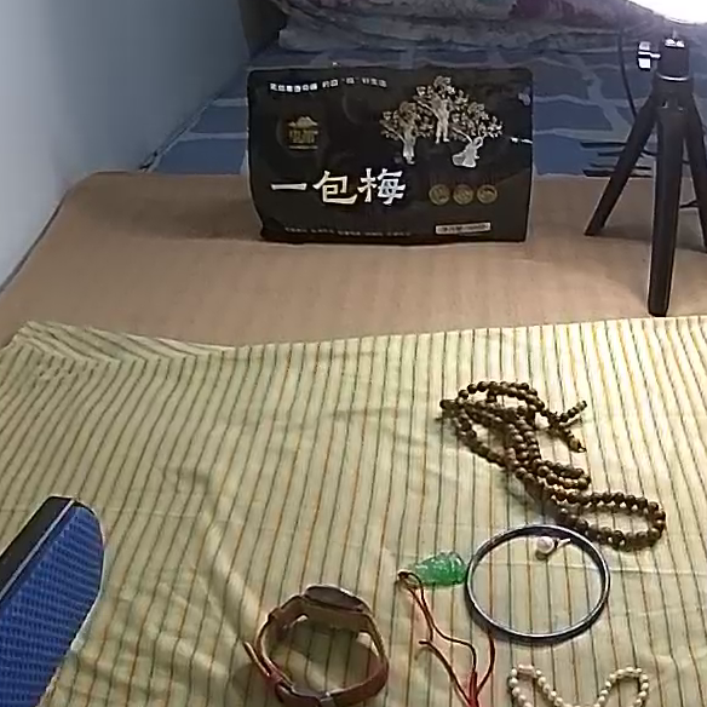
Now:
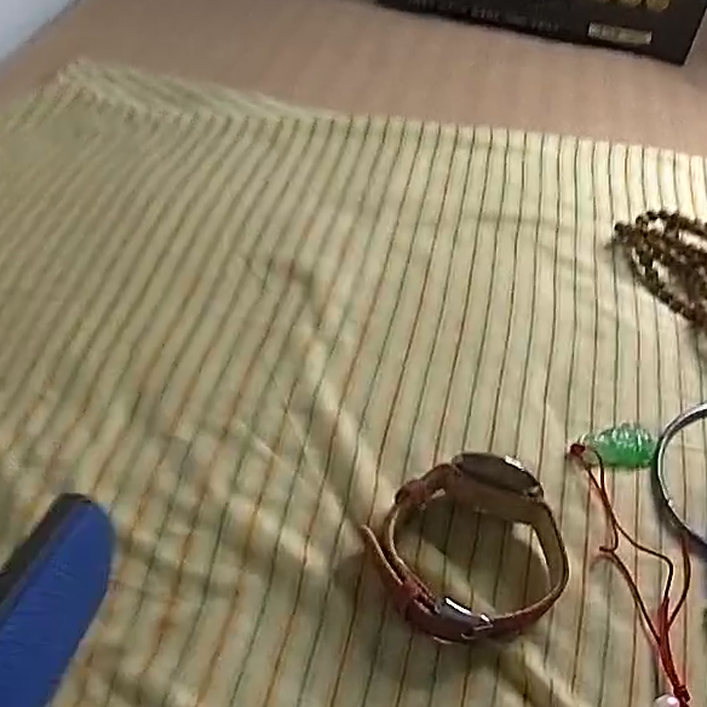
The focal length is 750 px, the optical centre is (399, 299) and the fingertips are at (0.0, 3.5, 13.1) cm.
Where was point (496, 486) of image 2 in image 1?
[333, 607]
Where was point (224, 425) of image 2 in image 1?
[153, 588]
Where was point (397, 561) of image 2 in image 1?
[268, 662]
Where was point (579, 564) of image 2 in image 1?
[404, 656]
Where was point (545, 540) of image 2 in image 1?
[376, 642]
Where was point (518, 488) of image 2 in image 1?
[348, 607]
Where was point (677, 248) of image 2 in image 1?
[493, 411]
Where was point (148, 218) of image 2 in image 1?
[91, 447]
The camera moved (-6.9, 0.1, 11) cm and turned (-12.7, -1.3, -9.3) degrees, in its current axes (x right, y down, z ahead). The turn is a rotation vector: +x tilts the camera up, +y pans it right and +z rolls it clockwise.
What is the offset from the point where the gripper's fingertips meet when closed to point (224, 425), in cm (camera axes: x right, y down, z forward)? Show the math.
Same point in image 1: (153, 588)
Lens distortion: too large to triangulate
Depth by eye ≈ 25.5 cm
Right of the camera ≈ -6.1 cm
Down from the camera ≈ 4.4 cm
Offset = (right, down, depth) − fingertips = (-6.1, 4.4, 25.5) − (0.0, 3.5, 13.1) = (-6.1, 0.9, 12.4) cm
Between the fingers? no
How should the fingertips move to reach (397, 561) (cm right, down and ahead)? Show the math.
Same point in image 1: (268, 662)
Lens distortion: too large to triangulate
Depth by eye ≈ 21.3 cm
Right of the camera ≈ -0.1 cm
Down from the camera ≈ 7.8 cm
Offset = (right, down, depth) − fingertips = (-0.1, 7.8, 21.3) − (0.0, 3.5, 13.1) = (-0.1, 4.3, 8.2) cm
Between the fingers? no
